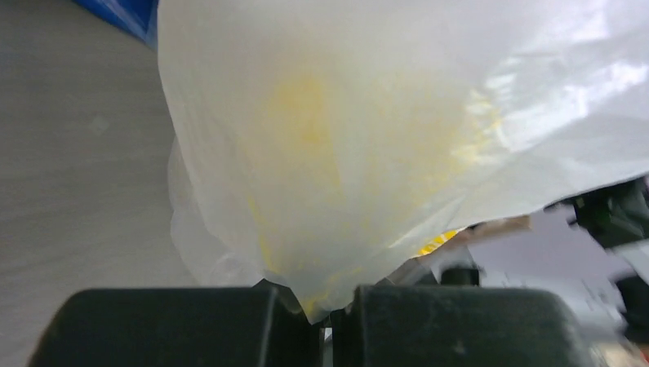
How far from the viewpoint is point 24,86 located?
0.388m

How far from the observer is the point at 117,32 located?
481mm

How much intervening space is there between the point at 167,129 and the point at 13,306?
252 millimetres

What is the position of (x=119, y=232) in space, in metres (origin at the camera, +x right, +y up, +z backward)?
(-0.229, -0.054, -0.398)

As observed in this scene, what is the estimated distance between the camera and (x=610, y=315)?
0.498 m

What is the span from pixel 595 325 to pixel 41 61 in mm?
815

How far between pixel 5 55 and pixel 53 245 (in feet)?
0.711

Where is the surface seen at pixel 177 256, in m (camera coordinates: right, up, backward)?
(-0.177, -0.089, -0.430)

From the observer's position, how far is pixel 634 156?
294 millimetres

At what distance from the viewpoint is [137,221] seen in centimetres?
41.5

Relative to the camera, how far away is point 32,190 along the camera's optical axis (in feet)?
1.181

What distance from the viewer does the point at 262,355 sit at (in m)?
0.036

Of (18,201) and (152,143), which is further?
(152,143)

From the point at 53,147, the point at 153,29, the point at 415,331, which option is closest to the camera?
the point at 415,331

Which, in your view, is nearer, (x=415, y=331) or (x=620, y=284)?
(x=415, y=331)

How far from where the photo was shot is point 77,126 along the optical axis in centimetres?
40.7

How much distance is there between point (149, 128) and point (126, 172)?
0.234 feet

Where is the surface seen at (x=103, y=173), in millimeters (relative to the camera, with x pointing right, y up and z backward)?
(-254, 12, -409)

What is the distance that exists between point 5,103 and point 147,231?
7.53 inches

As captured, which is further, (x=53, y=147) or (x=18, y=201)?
(x=53, y=147)

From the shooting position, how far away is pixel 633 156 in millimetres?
294

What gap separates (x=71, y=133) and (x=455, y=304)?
47.9 cm

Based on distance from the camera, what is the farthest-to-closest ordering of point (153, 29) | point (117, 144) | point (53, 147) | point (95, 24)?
point (153, 29) > point (95, 24) > point (117, 144) > point (53, 147)
